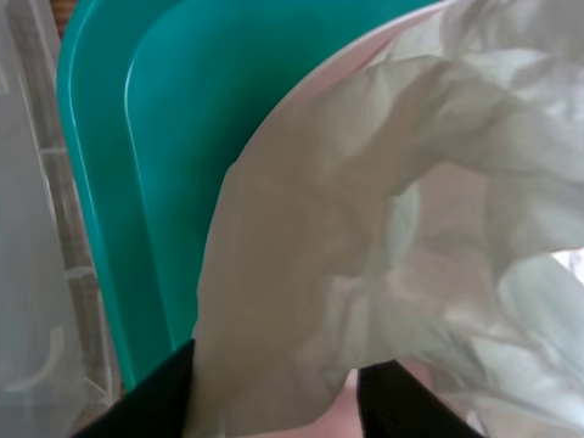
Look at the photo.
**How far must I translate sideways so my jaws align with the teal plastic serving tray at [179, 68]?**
left 1.4 inches

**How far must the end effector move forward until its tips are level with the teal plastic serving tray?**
about 2.8 inches

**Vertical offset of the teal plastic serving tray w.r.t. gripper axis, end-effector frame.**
up 2.3 inches

